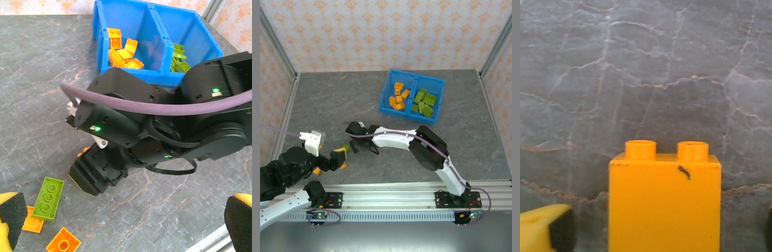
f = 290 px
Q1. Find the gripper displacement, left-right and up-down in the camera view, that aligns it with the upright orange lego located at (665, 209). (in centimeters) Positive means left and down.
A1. +0.2, -1.3

